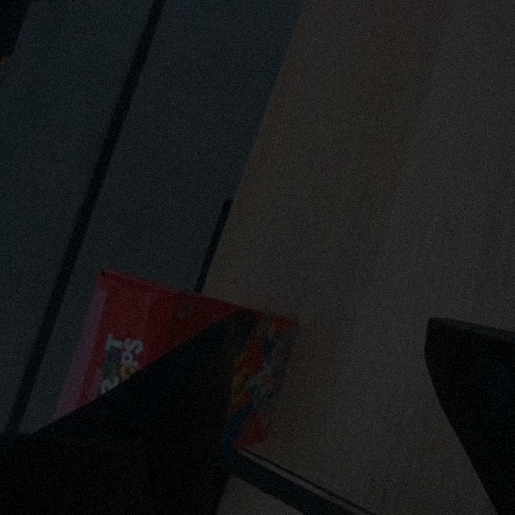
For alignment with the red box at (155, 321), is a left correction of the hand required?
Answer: Yes
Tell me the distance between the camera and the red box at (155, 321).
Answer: 174 mm
